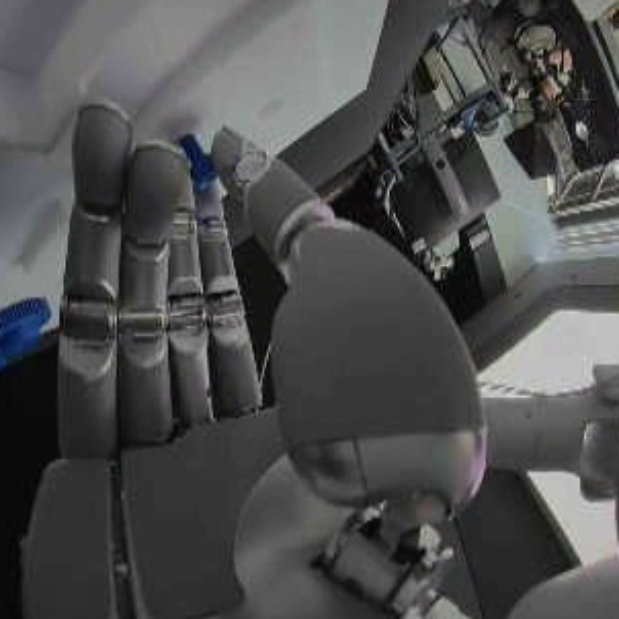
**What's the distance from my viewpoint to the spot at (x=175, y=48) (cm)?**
That's 6.3 centimetres.

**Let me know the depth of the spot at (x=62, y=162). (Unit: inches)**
Maybe 2.7 inches.

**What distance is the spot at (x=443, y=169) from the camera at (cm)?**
The camera is 107.1 centimetres from the spot at (x=443, y=169).

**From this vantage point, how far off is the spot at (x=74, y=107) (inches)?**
2.1 inches from the camera.

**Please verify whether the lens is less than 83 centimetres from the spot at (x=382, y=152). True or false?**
False.

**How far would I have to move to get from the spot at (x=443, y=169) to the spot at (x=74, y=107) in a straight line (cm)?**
128.7 centimetres

